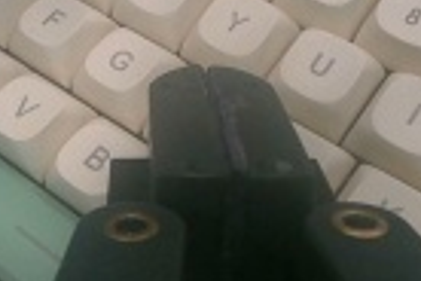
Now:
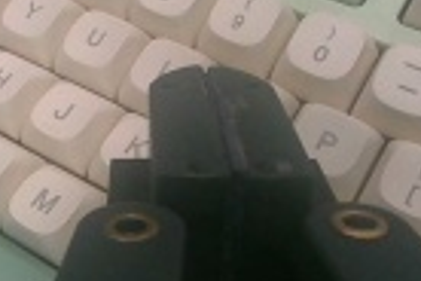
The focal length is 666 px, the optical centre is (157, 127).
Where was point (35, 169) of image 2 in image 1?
hidden
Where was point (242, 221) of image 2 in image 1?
on the gripper
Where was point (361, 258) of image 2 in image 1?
on the gripper
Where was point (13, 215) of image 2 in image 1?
out of view
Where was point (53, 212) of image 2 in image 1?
out of view
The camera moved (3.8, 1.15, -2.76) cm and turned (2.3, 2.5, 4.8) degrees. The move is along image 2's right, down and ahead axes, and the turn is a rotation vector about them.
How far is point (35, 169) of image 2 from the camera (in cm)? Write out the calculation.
Match in image 1: hidden, so can't triangulate
Depth by eye ≈ 14.0 cm
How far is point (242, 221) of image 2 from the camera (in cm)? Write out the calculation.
Match in image 1: it moves with the camera, so can't triangulate
Depth by eye ≈ 6.8 cm
